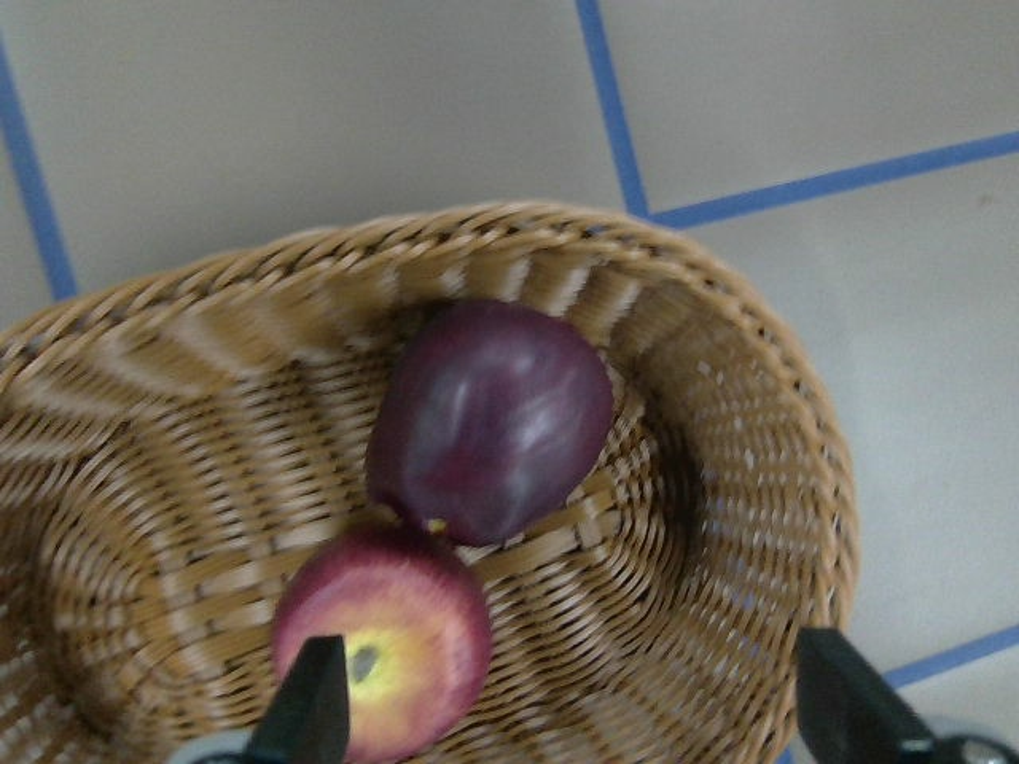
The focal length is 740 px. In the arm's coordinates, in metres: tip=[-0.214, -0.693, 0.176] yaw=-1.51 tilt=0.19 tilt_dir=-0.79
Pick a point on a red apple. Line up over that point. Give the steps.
Red apple: pixel (387, 588)
Where the gripper would land: (491, 523)
Gap right in the image ≈ -0.041 m
Gap up in the image ≈ -0.008 m
Image right, in the arm's axes = (cos(yaw), sin(yaw)) = (cos(-1.51), sin(-1.51)) = (0.061, -0.998)
Image up, in the arm's axes = (-sin(yaw), cos(yaw)) = (0.998, 0.061)
Move = gap right * image right + gap up * image up = -0.041 * (0.061, -0.998) + (-0.008) * (0.998, 0.061) = (-0.010, 0.040) m
Goal = tip + move = (-0.214, -0.693) + (-0.010, 0.040) = (-0.224, -0.653) m
Length of the move = sqrt((-0.010)^2 + 0.040^2) = 0.041 m
Lined up already (within 0.02 m)? 0.041 >= 0.02, so no
